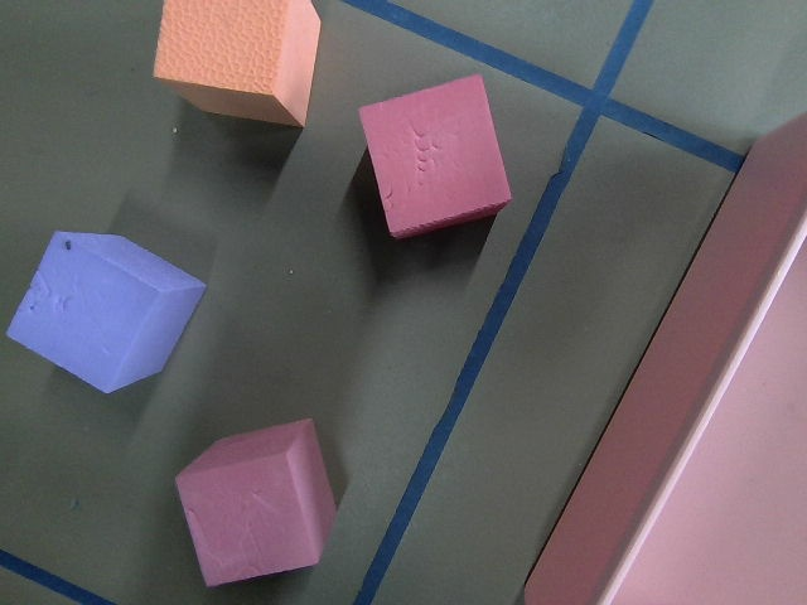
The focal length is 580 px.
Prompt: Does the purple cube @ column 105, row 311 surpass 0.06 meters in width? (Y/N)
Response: Y

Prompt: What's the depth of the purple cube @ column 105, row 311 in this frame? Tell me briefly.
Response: From the viewpoint of this photo, the purple cube @ column 105, row 311 is 286 millimeters away.

